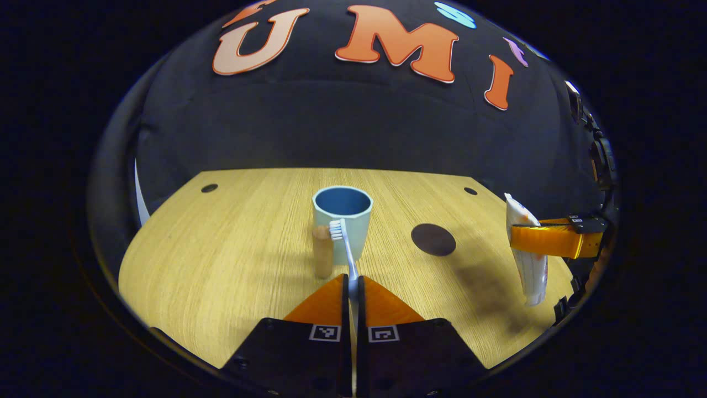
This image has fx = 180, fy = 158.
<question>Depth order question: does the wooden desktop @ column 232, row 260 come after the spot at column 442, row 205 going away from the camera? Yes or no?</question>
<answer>no</answer>
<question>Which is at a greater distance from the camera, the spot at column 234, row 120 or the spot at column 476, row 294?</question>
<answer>It would be the spot at column 234, row 120.</answer>
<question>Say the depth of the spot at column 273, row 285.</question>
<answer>Roughly 22.9 cm from the viewpoint.</answer>
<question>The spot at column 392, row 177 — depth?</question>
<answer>About 56.6 cm from the camera.</answer>
